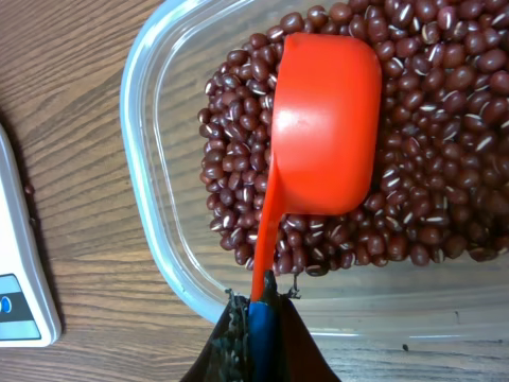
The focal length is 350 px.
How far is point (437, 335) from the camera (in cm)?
15.9
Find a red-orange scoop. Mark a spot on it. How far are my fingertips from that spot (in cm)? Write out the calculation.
Where the fingertips would meet: at (270, 316), depth ≈ 9.5 cm
Red-orange scoop: at (327, 102), depth ≈ 9.8 cm
Ahead = object depth - fingertip depth = 9.8 - 9.5 = 0.3 cm
Right of the fingertips ≈ 1.6 cm
Down from the fingertips ≈ -6.0 cm
Straight-line distance = √(ahead² + right² + down²) = √(0.3² + 1.6² + (-6.0)²) = 6.2 cm
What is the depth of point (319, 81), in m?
0.10
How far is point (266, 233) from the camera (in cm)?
9.5
